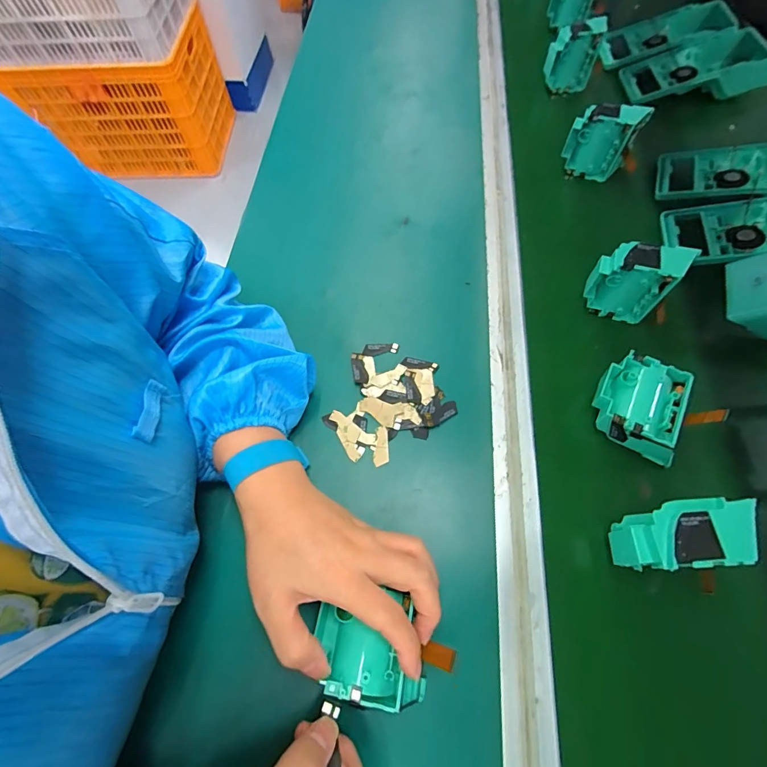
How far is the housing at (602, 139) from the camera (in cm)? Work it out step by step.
Edge pixels: (566, 173), (653, 109)
True span ≈ 13.2 cm
Apparent span = √((653 - 566)² + (173 - 109)²) = 108 px
Focal length ≈ 400 px
Distance from the camera = focal length × true span / apparent span = 400 × 13.2 / 108 = 48.9 cm
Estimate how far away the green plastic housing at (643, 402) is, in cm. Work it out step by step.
Edge pixels: (658, 360), (626, 448)
True span ≈ 8.2 cm
Apparent span = √((658 - 626)² + (448 - 360)²) = 94 px
Distance from the camera = focal length × true span / apparent span = 400 × 8.2 / 94 = 34.9 cm
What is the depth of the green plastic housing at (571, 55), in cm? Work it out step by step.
Edge pixels: (589, 18), (559, 95)
True span ≈ 11.8 cm
Apparent span = √((589 - 559)² + (95 - 18)²) = 83 px
Distance from the camera = focal length × true span / apparent span = 400 × 11.8 / 83 = 56.9 cm
